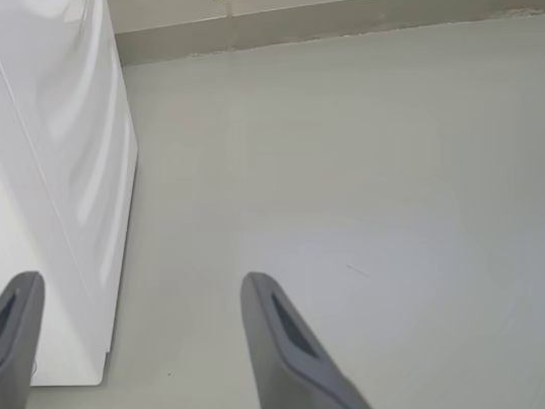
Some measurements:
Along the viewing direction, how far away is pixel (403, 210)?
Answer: 26.2 inches
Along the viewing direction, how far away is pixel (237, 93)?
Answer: 35.5 inches
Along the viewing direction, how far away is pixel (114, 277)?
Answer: 21.5 inches
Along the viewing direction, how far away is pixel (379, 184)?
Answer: 27.7 inches
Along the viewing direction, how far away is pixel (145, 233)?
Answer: 25.2 inches
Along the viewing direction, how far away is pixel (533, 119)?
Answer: 31.3 inches
